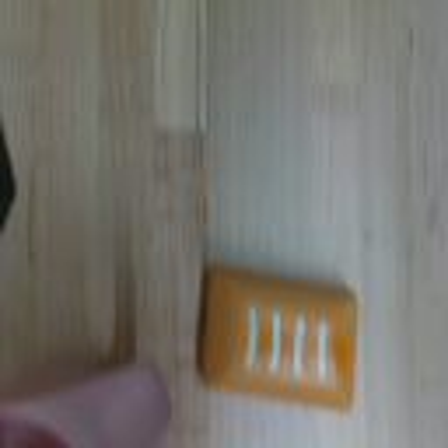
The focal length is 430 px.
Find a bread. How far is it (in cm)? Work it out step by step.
Pixel: (281, 337)
Opposite edges: (205, 324), (356, 351)
Size in pixels = √((356 - 205)² + (351 - 324)²) = 153 px
Real size ≈ 9.0 cm
Distance = focal length · real size / size in pixels = 430 · 9.0 / 153 = 25.3 cm
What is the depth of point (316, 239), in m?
0.275
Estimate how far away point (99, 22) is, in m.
0.271
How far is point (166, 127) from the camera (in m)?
0.272
